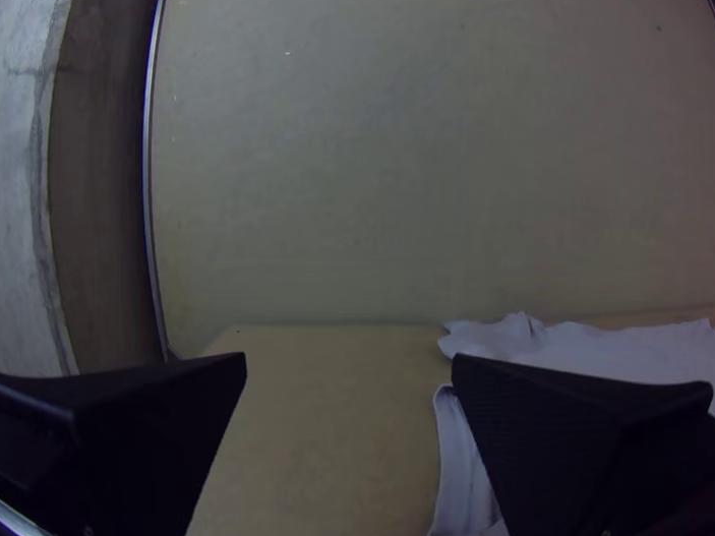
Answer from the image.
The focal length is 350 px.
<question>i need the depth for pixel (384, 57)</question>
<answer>The camera is separated from pixel (384, 57) by 502 millimeters.</answer>
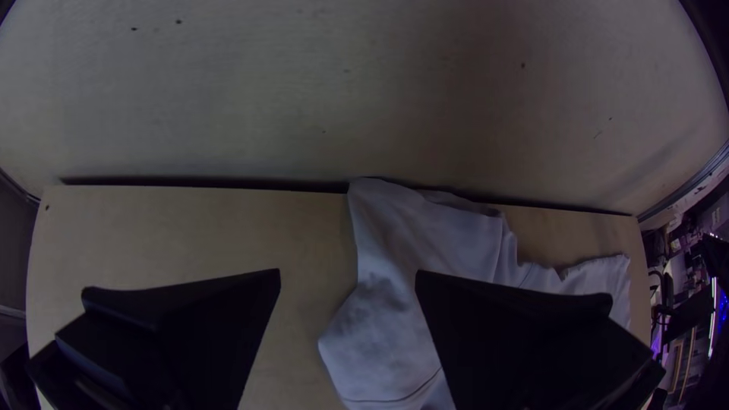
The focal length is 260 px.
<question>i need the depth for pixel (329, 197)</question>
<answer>The camera is separated from pixel (329, 197) by 216 millimeters.</answer>
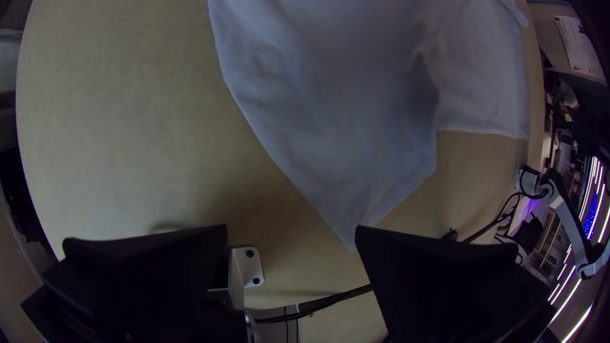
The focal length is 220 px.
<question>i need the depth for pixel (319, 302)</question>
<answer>The camera is separated from pixel (319, 302) by 252 millimeters.</answer>
